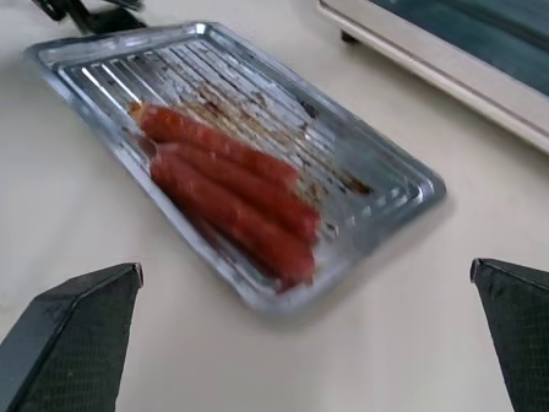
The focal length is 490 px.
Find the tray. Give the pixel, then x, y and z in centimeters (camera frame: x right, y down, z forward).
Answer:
[393, 183], at (7.2, -1.3, 29.0)

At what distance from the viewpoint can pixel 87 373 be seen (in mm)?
73

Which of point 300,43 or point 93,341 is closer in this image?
point 93,341

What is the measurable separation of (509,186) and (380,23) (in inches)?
5.93

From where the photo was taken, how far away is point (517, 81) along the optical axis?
30.7 centimetres

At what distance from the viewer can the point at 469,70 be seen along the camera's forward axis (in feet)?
1.059

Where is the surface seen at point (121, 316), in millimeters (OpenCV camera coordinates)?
(-29, 22, 93)

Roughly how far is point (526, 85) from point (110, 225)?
0.265 metres

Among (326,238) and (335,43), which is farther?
(335,43)

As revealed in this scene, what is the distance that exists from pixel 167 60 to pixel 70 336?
0.336 meters

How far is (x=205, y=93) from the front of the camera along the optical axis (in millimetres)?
352

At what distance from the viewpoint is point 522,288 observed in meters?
0.083

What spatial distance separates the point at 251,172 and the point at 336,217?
0.052m

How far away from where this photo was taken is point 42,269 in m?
0.241

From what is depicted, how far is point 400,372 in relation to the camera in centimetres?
20.9

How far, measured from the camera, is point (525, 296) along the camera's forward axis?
0.269 feet

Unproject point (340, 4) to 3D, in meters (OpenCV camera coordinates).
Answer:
(0.050, -0.154, 0.378)
